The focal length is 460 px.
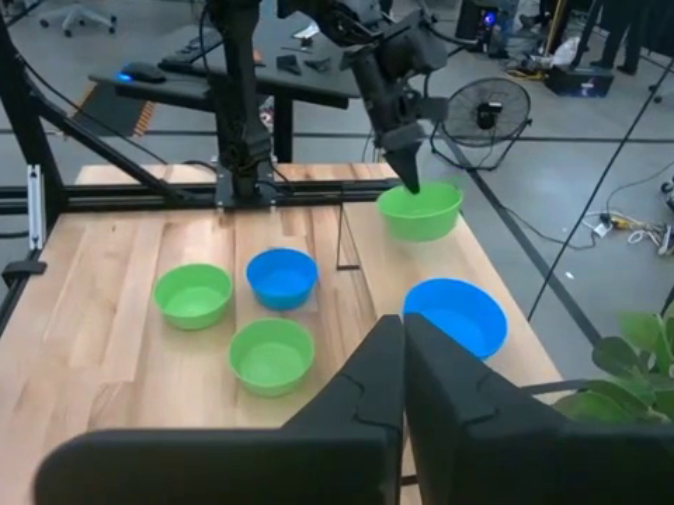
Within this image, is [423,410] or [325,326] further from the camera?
[325,326]

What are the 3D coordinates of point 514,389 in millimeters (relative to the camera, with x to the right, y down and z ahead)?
(27, 21, 68)

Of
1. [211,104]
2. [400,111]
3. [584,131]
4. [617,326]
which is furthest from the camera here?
[584,131]

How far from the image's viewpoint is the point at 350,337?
72.8 centimetres

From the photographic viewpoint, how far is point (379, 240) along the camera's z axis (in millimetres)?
686

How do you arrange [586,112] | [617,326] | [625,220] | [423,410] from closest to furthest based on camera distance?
[423,410]
[617,326]
[625,220]
[586,112]

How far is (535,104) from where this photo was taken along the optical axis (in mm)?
3950

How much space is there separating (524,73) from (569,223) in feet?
8.831

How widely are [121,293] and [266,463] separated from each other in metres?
0.807

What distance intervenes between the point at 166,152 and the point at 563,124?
10.092 ft

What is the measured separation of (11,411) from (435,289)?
0.559 meters

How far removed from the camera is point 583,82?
4138 millimetres

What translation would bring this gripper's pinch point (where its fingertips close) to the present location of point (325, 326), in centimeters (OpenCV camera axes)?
(-3.4, 10.1, 63.4)

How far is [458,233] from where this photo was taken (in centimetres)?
71.5

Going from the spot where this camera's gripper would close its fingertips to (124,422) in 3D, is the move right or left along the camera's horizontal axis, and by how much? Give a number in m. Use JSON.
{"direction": "left", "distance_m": 0.287}

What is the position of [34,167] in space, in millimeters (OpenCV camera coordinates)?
(-539, -152, 837)

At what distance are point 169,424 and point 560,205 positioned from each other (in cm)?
268.7

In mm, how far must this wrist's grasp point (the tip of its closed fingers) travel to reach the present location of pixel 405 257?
556

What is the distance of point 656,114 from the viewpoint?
4062 millimetres

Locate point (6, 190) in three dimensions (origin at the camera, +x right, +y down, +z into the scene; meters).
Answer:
(-0.642, -0.122, 0.914)

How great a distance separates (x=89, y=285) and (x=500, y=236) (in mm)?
2083

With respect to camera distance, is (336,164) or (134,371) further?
(336,164)

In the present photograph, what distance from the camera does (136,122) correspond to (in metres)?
3.016

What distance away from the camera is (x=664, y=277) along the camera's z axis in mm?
2230

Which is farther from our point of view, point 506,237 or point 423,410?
point 506,237

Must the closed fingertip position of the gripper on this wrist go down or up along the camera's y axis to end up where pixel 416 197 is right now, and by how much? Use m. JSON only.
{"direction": "up", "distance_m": 0.103}

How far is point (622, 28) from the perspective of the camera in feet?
14.181
